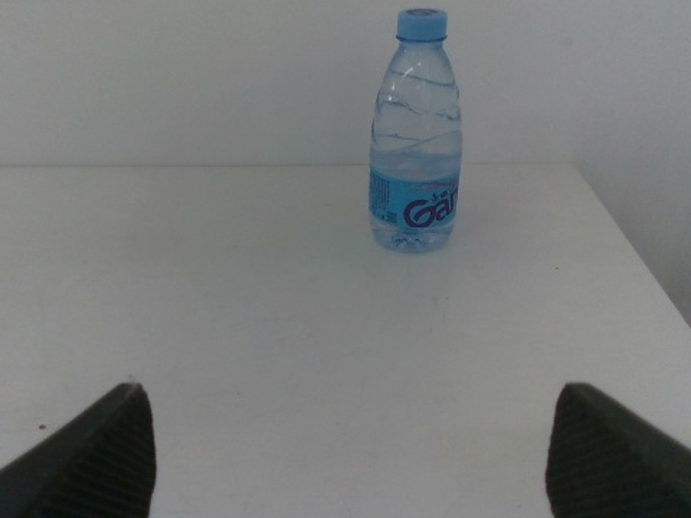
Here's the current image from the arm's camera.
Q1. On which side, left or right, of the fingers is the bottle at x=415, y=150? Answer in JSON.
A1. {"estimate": "right"}

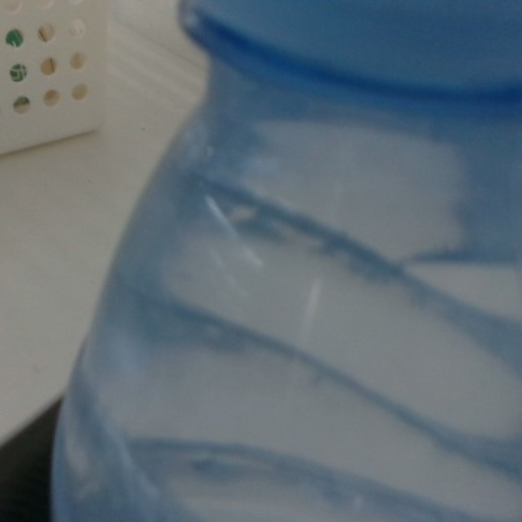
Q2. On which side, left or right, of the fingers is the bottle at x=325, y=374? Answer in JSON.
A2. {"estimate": "right"}

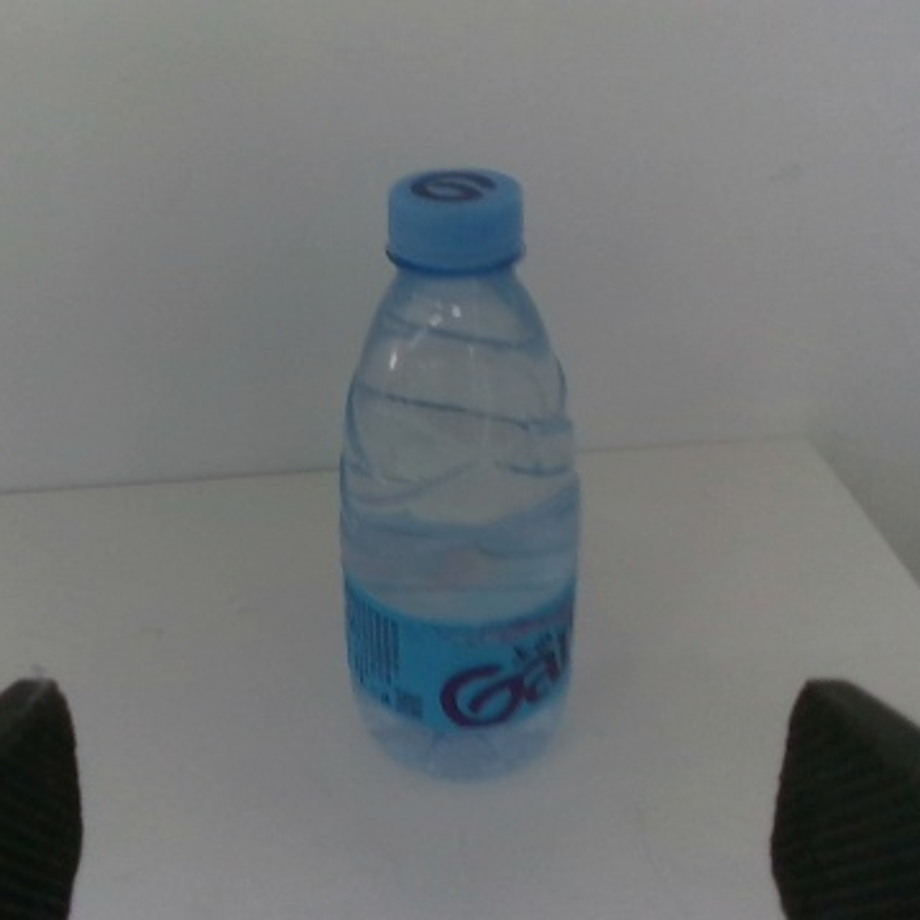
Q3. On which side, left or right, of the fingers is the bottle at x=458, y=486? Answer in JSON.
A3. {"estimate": "right"}

